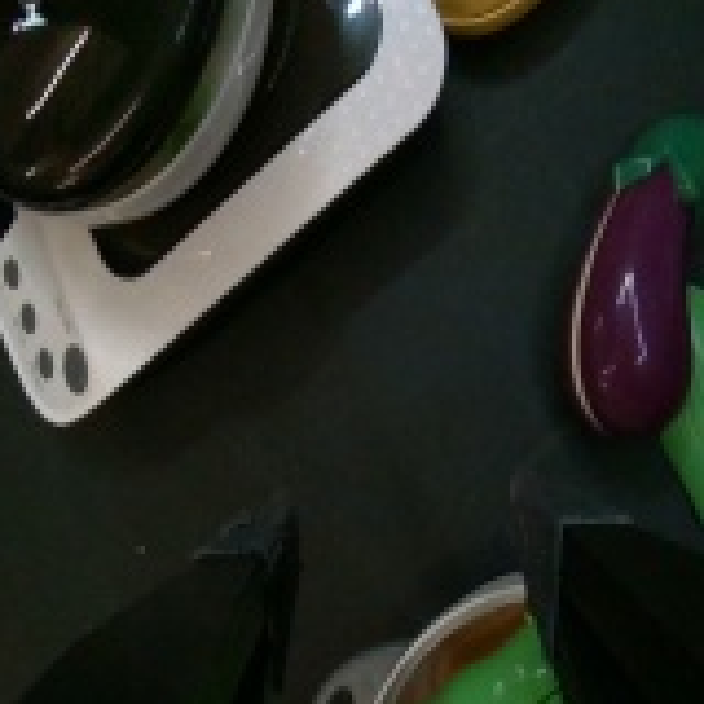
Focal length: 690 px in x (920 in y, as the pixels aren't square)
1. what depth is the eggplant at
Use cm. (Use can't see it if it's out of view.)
approximately 20.0 cm
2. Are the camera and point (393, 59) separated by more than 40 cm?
no
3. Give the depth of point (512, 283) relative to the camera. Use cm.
approximately 23.9 cm
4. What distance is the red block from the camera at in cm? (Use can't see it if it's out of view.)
can't see it
